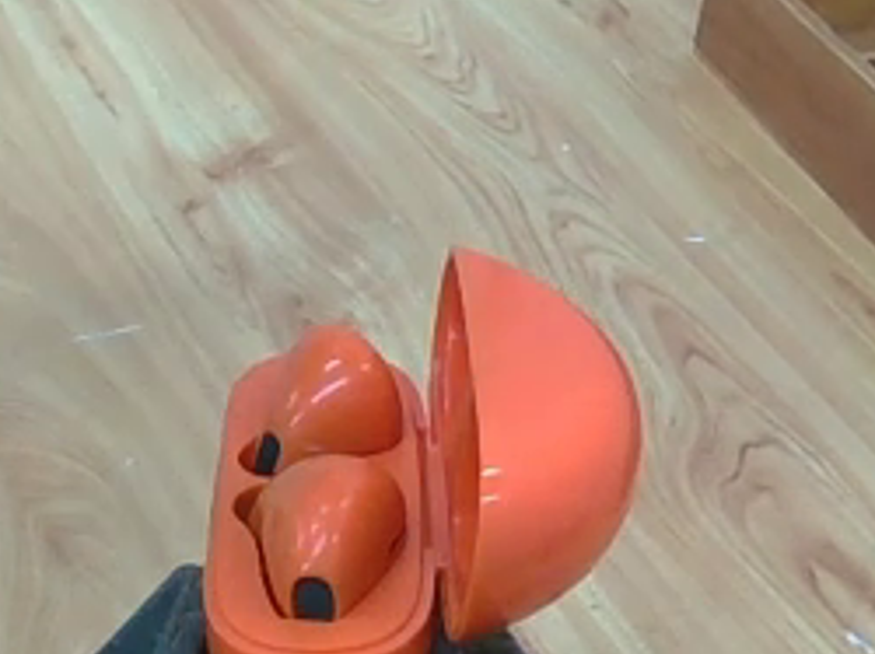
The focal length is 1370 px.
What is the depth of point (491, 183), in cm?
48.5
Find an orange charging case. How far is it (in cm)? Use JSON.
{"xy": [523, 445], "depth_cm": 11.1}
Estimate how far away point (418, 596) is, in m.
0.118
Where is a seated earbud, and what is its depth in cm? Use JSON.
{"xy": [330, 515], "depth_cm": 11.7}
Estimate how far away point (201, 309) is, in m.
0.434
